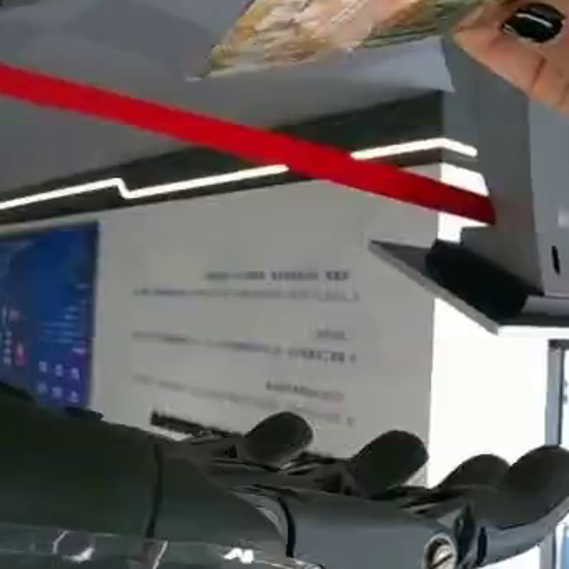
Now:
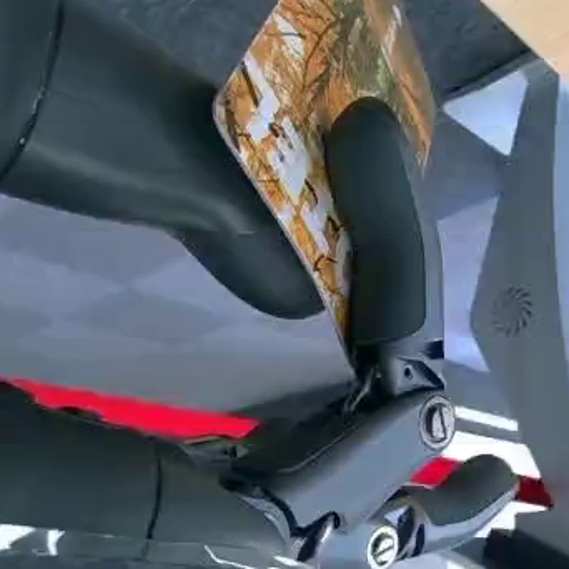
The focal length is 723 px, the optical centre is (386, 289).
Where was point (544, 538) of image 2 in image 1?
[482, 250]
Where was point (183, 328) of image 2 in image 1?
[182, 45]
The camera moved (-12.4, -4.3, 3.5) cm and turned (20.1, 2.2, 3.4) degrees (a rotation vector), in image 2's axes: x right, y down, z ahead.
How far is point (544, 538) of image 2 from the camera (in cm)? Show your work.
Same point in image 1: (482, 250)
Lens distortion: small
Corrected for the turn = (482, 250) rotated by (-20.1, -2.2, -3.4) degrees = (462, 505)
Shift in x = 462 - 544 = -82 px
Pixels from centre = 462 - 386 = 76 px
Depth = (focal length * move right - pixels from centre * move ahead) / shift = (723 * (-12.4) - 76 * 3.5) / (-82) = (-8965.2 - 266) / (-82) = -9231.2 / (-82) = 112.6 cm
